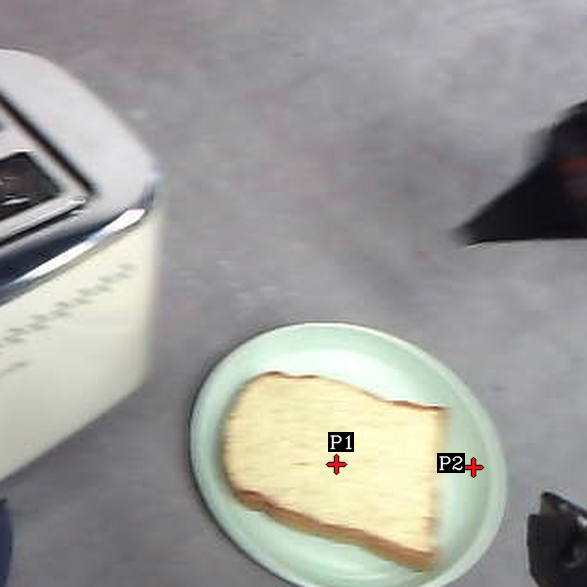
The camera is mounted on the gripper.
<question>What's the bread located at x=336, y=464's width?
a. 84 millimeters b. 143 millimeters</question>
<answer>b</answer>
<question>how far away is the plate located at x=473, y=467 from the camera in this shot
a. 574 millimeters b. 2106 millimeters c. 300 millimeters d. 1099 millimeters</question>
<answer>a</answer>
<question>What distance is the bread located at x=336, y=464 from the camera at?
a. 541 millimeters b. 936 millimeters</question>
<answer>a</answer>
